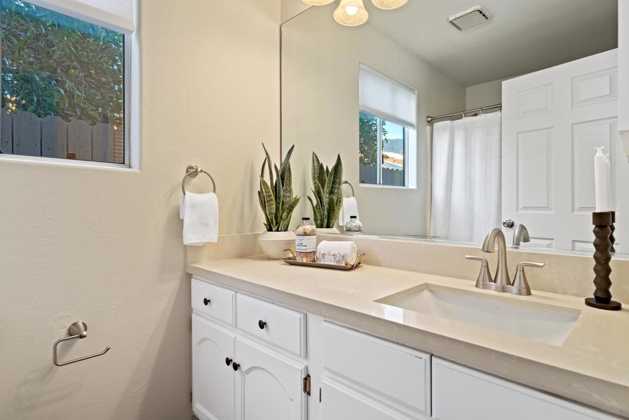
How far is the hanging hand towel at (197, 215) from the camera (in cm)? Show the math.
Endpoints: (199, 193), (199, 245)
True size ≈ 23.5 cm
Size in the image = 245 − 193 = 52 px
Focal length ≈ 330 px
Distance from the camera = focal length × true size ÷ size in the image = 330 × 23.5 ÷ 52 = 149.1 cm
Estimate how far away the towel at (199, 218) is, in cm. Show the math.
Endpoints: (199, 193), (199, 245)
True size ≈ 23.6 cm
Size in the image = 245 − 193 = 52 px
Distance from the camera = focal length × true size ÷ size in the image = 330 × 23.6 ÷ 52 = 149.8 cm
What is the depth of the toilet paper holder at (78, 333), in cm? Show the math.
Endpoints: (53, 362), (110, 347)
True size ≈ 21.6 cm
Size in the image = √((110 − 53)² + (362 − 347)²) = 59 px
Distance from the camera = focal length × true size ÷ size in the image = 330 × 21.6 ÷ 59 = 120.8 cm
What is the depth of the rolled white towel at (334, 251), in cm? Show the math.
Endpoints: (316, 252), (357, 253)
True size ≈ 17.6 cm
Size in the image = √((357 − 316)² + (253 − 252)²) = 41 px
Distance from the camera = focal length × true size ÷ size in the image = 330 × 17.6 ÷ 41 = 141.7 cm
